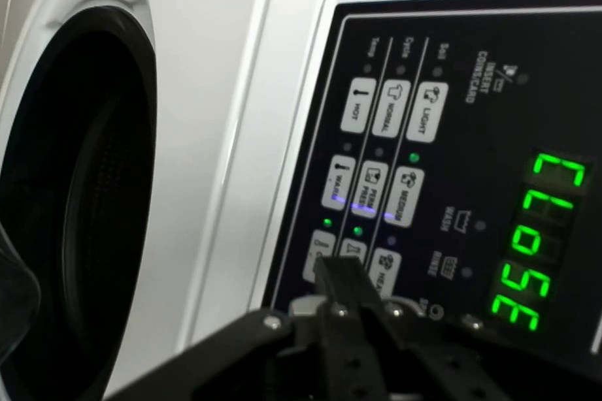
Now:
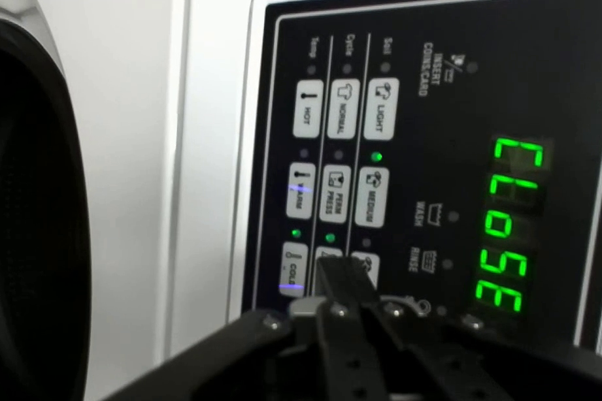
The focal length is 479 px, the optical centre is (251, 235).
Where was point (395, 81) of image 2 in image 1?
[444, 86]
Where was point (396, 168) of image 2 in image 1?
[431, 171]
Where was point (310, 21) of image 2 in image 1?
[374, 22]
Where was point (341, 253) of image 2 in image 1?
[365, 248]
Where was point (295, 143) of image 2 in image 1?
[340, 136]
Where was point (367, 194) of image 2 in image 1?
[400, 193]
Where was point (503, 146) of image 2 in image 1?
[544, 162]
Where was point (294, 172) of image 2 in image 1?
[335, 164]
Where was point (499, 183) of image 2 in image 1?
[534, 198]
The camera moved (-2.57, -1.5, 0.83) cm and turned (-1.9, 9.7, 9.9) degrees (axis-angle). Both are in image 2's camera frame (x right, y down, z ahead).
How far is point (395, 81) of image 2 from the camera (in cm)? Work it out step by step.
In image 1: (444, 86)
Lens distortion: small
With the camera's turn undone = (444, 86) rotated by (1.9, -9.7, -9.9) degrees = (329, 53)
Disparity in x = 329 − 395 = -66 px
Pixels from centre = 329 − 251 = 78 px
Depth = (focal length × move right − pixels from centre × move ahead) / disparity = (479 × (-2.57) − 78 × 0.83) / (-66) = (-1231.03 − 64.74) / (-66) = -1295.77 / (-66) = 19.6 cm
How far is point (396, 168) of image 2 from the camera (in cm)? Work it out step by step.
In image 1: (431, 171)
Lens distortion: small
With the camera's turn undone = (431, 171) rotated by (1.9, -9.7, -9.9) degrees = (330, 136)
Disparity in x = 330 − 396 = -66 px
Pixels from centre = 330 − 251 = 79 px
Depth = (focal length × move right − pixels from centre × move ahead) / disparity = (479 × (-2.57) − 79 × 0.83) / (-66) = (-1231.03 − 65.57) / (-66) = -1296.6 / (-66) = 19.6 cm
